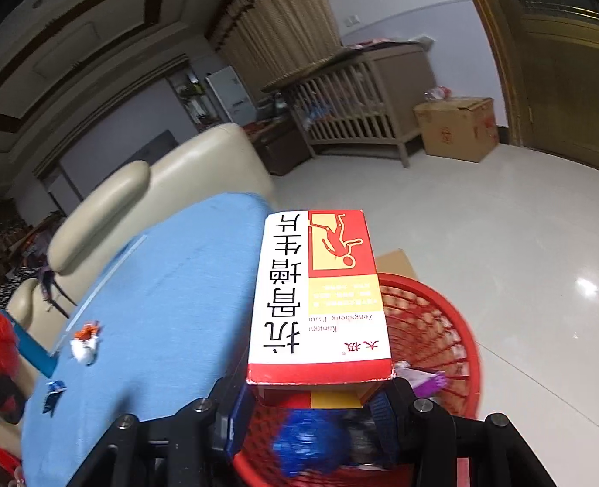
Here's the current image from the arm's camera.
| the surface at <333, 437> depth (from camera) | 0.182 meters |
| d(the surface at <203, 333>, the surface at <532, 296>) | 0.985 meters |
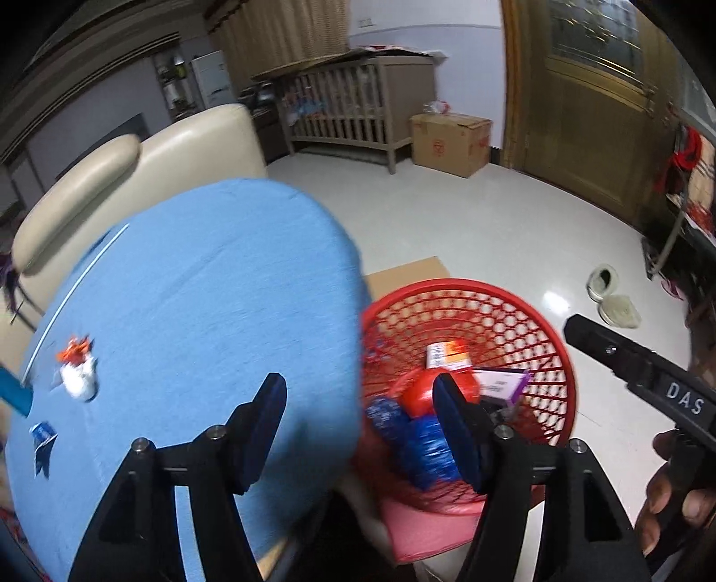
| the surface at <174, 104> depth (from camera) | 2.683 meters |
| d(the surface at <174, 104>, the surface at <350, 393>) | 4.966 meters |
